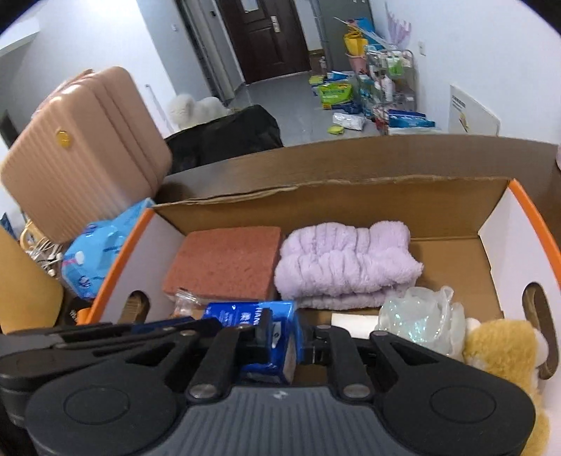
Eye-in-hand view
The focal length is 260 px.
Input: Estimate, in the real 3D scene, the distance from point (x=129, y=261) to point (x=265, y=280). [cm] Tell me briefly.
Output: Just about 11.7 cm.
Input: I'd like the distance from the camera to point (x=286, y=333). [cm] Tell me briefly.
Output: 13.6 cm, roughly.
Input: How far is point (x=472, y=239) from me, looking through this camera, in cm? Tell me briefly.
Output: Estimated at 18.9 cm.
Input: Point (x=112, y=126) is how far from the camera, in cm? Tell me briefly.
Output: Somewhere near 24.8 cm.
Input: Give an estimate of the distance between point (x=412, y=127) and point (x=472, y=239). [cm] Tell me briefly.
Output: About 136.0 cm, straight-line.
